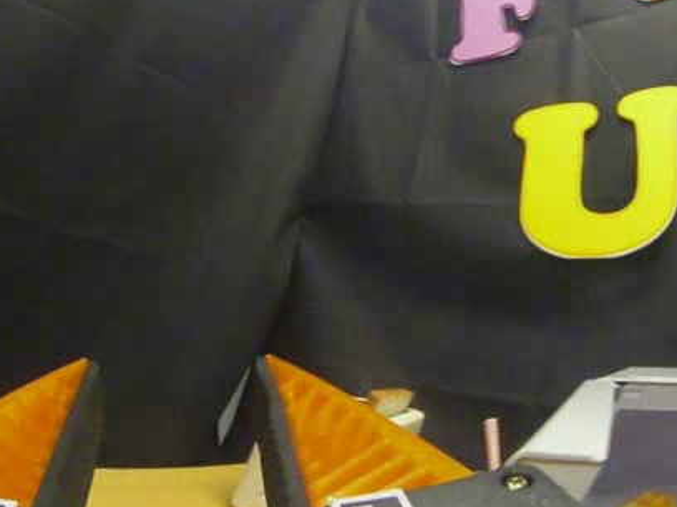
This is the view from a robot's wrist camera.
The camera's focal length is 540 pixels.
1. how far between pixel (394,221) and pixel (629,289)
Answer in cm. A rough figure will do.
46 cm.
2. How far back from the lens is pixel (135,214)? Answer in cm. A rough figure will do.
85 cm.
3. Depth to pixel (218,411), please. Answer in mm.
991 mm.
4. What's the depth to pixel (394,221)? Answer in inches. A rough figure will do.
40 in.
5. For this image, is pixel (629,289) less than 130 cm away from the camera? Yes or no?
Yes.
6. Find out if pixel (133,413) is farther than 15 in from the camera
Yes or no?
Yes.
